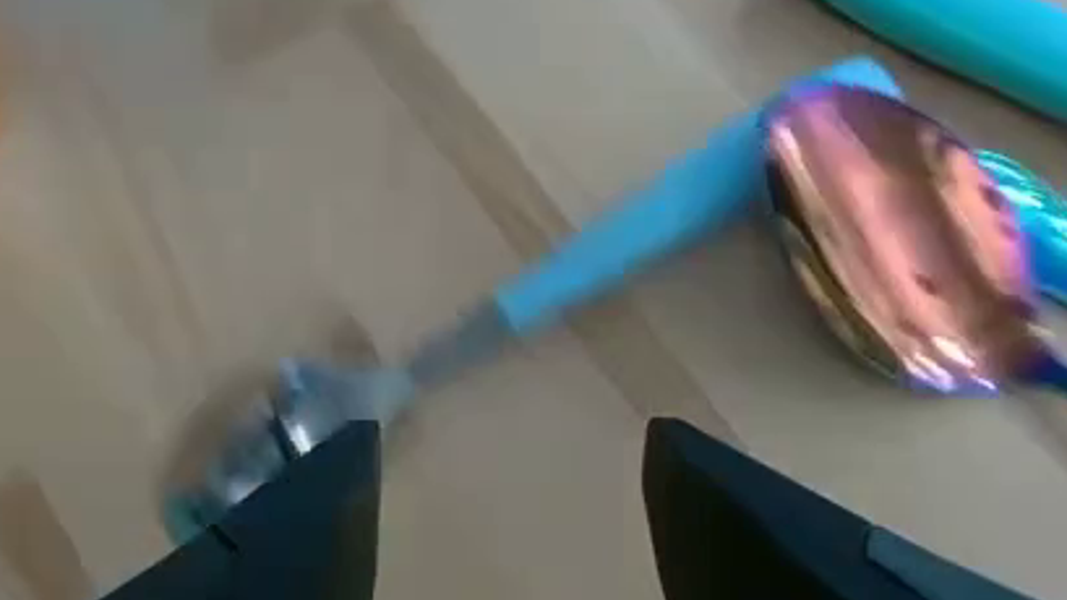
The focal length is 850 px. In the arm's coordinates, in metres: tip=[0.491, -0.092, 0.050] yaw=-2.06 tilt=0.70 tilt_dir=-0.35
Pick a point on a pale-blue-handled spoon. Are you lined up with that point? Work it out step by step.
Pale-blue-handled spoon: pixel (483, 340)
Going straight down, the gripper lands at: (544, 510)
Gap right in the picture ~ -0.010 m
Gap up in the picture ~ 0.032 m
Picture right, in the arm's axes = (cos(yaw), sin(yaw)) = (cos(-2.06), sin(-2.06)) = (-0.470, -0.883)
Picture up, in the arm's axes = (-sin(yaw), cos(yaw)) = (0.883, -0.470)
Move = gap right * picture right + gap up * picture up = -0.010 * (-0.470, -0.883) + 0.032 * (0.883, -0.470) = (0.033, -0.006) m
Target = tip + move = (0.491, -0.092) + (0.033, -0.006) = (0.524, -0.098) m
Length of the move = sqrt(0.033**2 + (-0.006)**2) = 0.034 m
Lined up (within 0.02 m)? 0.034 >= 0.02, so no
